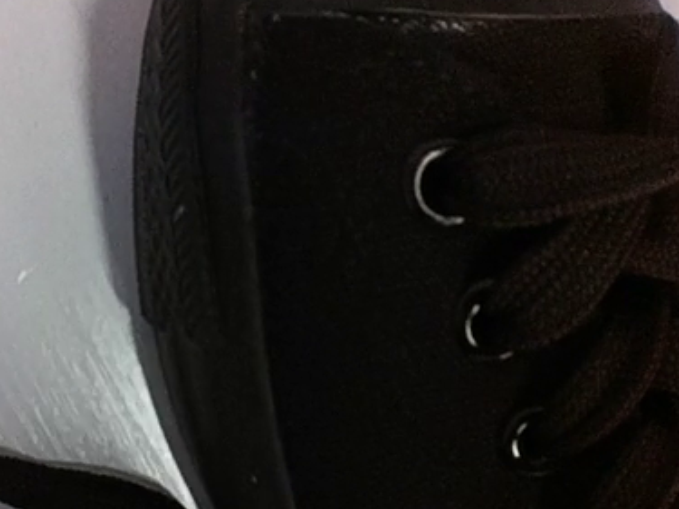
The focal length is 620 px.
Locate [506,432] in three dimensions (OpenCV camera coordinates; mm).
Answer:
(20, 20, 69)

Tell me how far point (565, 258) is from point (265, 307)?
0.111 feet

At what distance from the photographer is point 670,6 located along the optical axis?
0.519ft

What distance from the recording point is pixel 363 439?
6.7 centimetres

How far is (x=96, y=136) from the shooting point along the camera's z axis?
3.16 inches

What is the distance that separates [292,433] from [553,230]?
37 mm

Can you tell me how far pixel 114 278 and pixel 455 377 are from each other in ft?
0.156

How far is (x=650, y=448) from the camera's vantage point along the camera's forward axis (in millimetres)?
70

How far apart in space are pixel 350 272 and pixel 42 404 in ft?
0.154

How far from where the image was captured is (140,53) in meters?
0.083

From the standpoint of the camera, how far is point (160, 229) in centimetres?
7.1

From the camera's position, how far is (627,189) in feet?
0.225

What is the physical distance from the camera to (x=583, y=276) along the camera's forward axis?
6.6 centimetres

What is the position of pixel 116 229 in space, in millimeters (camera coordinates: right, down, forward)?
(-31, -4, 81)

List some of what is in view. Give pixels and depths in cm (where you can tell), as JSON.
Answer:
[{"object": "black lace", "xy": [37, 486]}, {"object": "shoe", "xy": [397, 341], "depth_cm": 6.6}]
